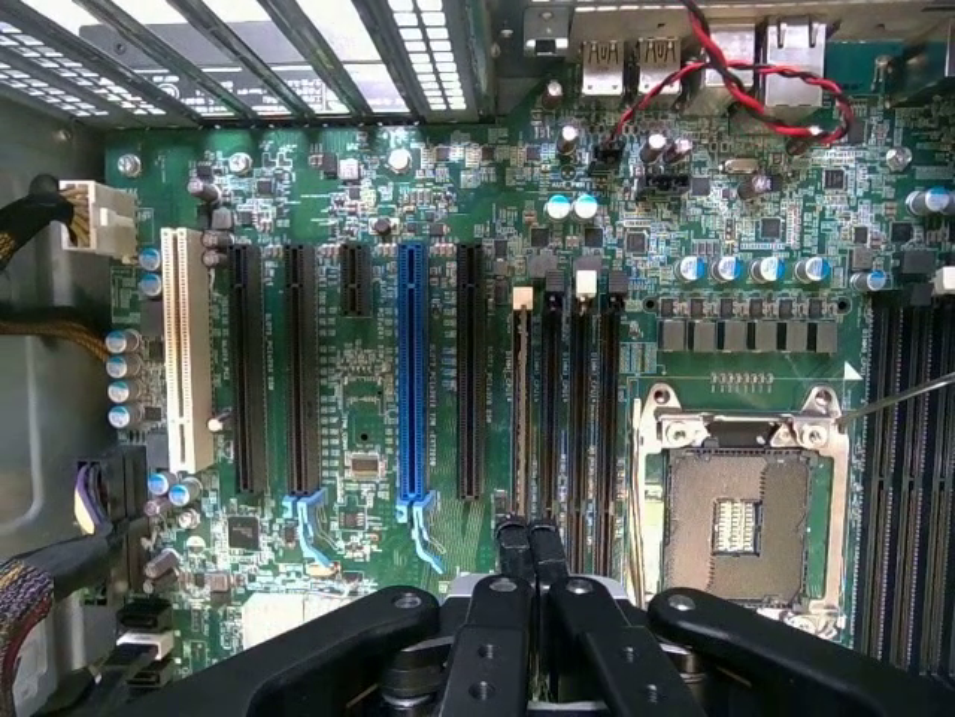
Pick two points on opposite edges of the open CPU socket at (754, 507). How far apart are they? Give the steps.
Actual span ≈ 7.6 cm
Endpoints: (632, 502), (845, 511)
Span in the image = √((845 − 632)² + (511 − 502)²) = 213 px
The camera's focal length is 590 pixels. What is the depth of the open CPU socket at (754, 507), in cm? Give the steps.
Depth = focal length × actual span ÷ span in the image = 590 × 7.6 ÷ 213 = 21.1 cm
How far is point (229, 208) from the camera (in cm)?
21.3
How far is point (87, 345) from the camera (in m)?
0.210
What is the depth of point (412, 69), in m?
0.160
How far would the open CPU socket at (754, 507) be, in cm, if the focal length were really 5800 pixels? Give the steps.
Depth = focal length × actual span ÷ span in the image = 5800 × 7.6 ÷ 213 = 206.9 cm
